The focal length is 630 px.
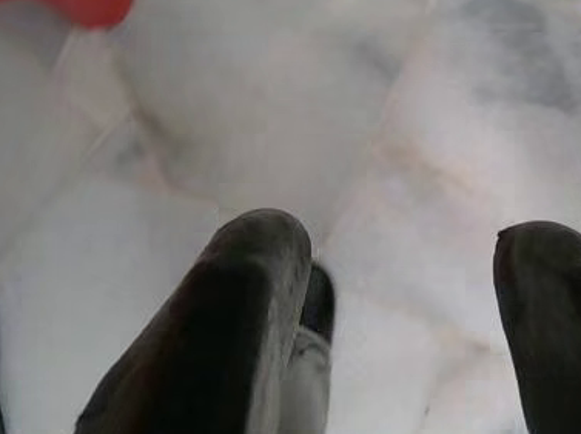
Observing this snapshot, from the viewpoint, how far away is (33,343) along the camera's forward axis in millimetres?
655

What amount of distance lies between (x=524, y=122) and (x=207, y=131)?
335 millimetres

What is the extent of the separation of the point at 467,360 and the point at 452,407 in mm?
51

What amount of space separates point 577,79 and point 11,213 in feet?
1.977

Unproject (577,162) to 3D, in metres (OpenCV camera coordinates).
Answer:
(0.309, -0.059, 0.642)

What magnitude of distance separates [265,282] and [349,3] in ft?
2.030

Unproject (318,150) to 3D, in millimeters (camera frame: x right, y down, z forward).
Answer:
(29, -69, 647)

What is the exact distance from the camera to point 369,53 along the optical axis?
2.117 feet

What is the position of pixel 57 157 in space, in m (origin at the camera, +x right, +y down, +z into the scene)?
(-0.231, -0.060, 0.652)

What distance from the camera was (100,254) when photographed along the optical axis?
2.141ft

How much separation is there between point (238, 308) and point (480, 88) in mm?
627

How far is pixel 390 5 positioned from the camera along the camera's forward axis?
0.644 m

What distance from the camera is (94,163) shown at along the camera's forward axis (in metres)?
0.652

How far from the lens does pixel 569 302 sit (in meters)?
0.070

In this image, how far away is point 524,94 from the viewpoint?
0.642m

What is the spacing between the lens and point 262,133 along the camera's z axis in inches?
25.51

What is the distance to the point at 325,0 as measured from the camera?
646 mm

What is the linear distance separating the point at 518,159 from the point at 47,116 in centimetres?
48.7
